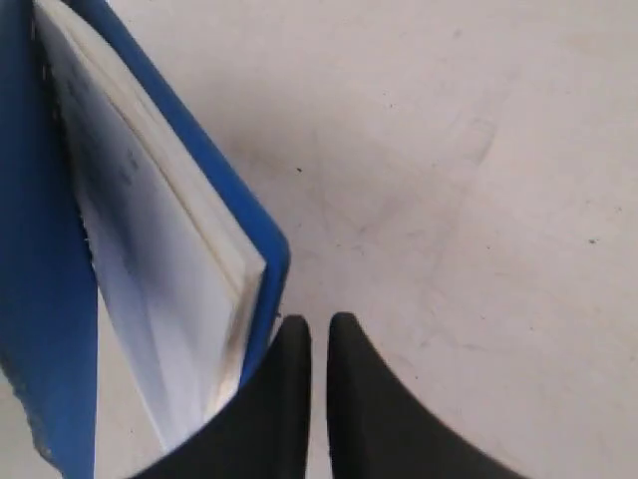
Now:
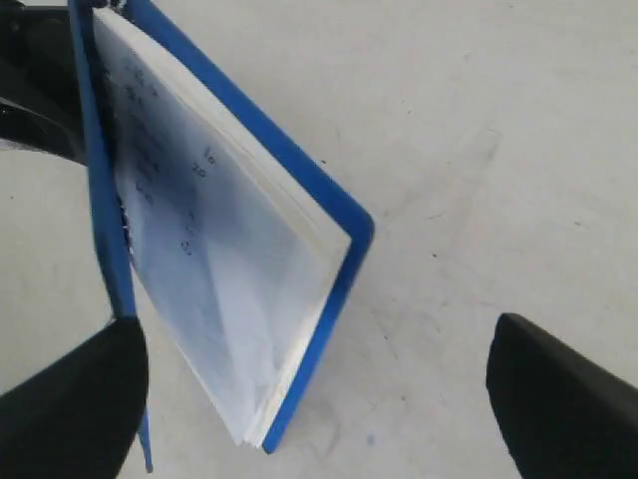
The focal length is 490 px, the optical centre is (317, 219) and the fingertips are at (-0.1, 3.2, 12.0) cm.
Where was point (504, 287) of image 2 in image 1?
[496, 324]
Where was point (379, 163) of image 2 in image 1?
[356, 169]
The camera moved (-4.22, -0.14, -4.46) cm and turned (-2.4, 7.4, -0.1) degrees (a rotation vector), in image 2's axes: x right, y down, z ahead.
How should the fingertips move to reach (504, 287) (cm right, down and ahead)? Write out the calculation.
Same point in image 1: (496, 324)
Lens distortion: small
With the camera's turn undone = (496, 324) rotated by (2.4, -7.4, 0.1) degrees = (426, 299)
Parallax in x = 426 - 504 = -78 px
Pixels from centre = 426 - 317 = 109 px
Depth = (focal length * move right - pixels from centre * move ahead) / parallax = (490 * (-4.22) - 109 * (-4.46)) / (-78) = (-2067.8 - (-486.14)) / (-78) = -1581.66 / (-78) = 20.3 cm
Right of the camera = (x - centre x) * depth / focal length = (504 - 317) * 20.3 / 490 = 7.7 cm
Down from the camera = (y - centre y) * depth / focal length = (287 - 219) * 20.3 / 490 = 2.8 cm
From the fingertips = (right, down, depth) - fingertips = (7.7, 2.8, 20.3) - (-0.1, 3.2, 12.0) = (7.8, -0.4, 8.3) cm
Would closing now pinch that exact spot? no
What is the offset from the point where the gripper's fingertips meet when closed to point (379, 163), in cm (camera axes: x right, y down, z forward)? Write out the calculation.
Same point in image 1: (356, 169)
Lens distortion: small
With the camera's turn undone = (356, 169) rotated by (2.4, -7.4, 0.1) degrees = (293, 148)
Parallax in x = 293 - 379 = -86 px
Pixels from centre = 293 - 317 = -24 px
Depth = (focal length * move right - pixels from centre * move ahead) / parallax = (490 * (-4.22) - (-24) * (-4.46)) / (-86) = (-2067.8 - 107.04) / (-86) = -2174.84 / (-86) = 25.3 cm
Right of the camera = (x - centre x) * depth / focal length = (379 - 317) * 25.3 / 490 = 3.2 cm
Down from the camera = (y - centre y) * depth / focal length = (163 - 219) * 25.3 / 490 = -2.9 cm
From the fingertips = (right, down, depth) - fingertips = (3.2, -2.9, 25.3) - (-0.1, 3.2, 12.0) = (3.3, -6.1, 13.3) cm
Would closing now pinch that exact spot? no
